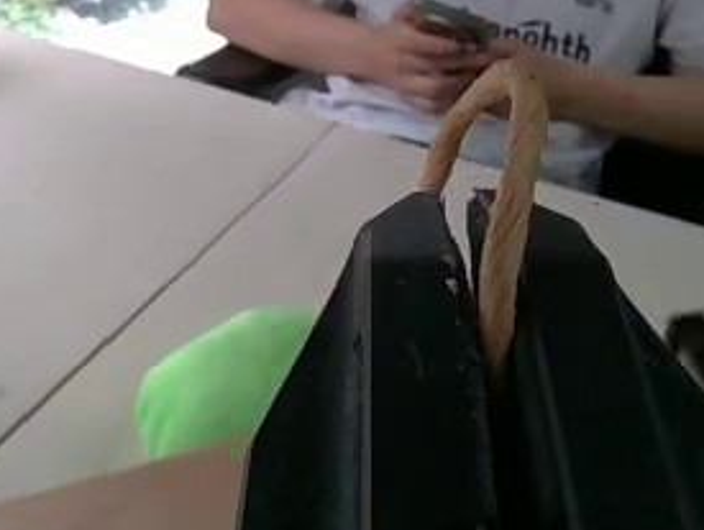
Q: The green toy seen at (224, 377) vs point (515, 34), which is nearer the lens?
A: the green toy seen at (224, 377)
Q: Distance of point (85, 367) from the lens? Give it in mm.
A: 426 millimetres
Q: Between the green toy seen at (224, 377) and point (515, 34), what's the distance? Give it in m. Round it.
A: 0.77 metres
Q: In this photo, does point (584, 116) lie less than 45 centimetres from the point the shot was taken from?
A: no
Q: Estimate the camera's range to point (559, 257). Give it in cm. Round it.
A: 8 centimetres
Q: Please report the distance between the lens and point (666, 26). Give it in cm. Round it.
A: 106 centimetres
